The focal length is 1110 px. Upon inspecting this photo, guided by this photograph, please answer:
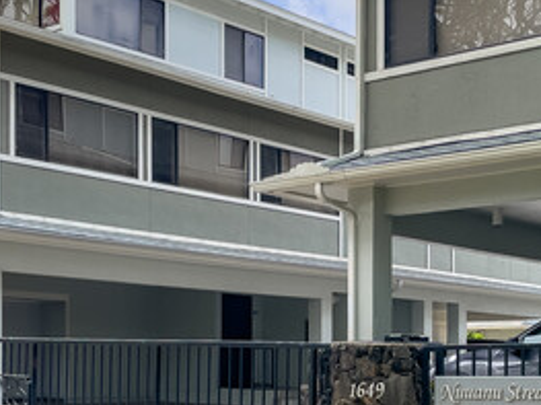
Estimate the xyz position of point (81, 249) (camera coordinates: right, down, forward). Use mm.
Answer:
(-3148, 798, 18803)

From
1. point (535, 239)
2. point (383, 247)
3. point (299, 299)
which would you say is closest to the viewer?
point (383, 247)

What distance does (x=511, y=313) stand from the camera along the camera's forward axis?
28840mm

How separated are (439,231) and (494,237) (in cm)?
138

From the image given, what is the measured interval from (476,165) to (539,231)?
432 centimetres

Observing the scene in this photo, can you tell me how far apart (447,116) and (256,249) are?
10240 millimetres

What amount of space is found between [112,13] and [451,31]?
11.0m

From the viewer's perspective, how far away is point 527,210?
13702 mm

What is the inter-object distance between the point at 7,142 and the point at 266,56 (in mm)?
8808

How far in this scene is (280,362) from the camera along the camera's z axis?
9.74 meters

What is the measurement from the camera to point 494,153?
11105mm

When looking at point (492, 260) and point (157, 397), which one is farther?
point (492, 260)

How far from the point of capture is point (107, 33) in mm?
21971

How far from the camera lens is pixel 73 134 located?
63.1 feet

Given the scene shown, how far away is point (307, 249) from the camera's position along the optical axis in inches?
918

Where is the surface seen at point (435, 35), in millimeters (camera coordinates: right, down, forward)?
(1872, -1892, 12591)

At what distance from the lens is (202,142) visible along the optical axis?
21663 millimetres

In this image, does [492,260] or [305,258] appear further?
[492,260]

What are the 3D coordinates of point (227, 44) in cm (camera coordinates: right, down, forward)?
(-93, -346, 2458)

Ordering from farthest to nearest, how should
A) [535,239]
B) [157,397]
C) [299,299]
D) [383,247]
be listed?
[299,299], [535,239], [383,247], [157,397]

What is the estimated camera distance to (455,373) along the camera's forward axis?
8.18 meters

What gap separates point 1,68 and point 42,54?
2.99 feet

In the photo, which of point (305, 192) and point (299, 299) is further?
point (299, 299)
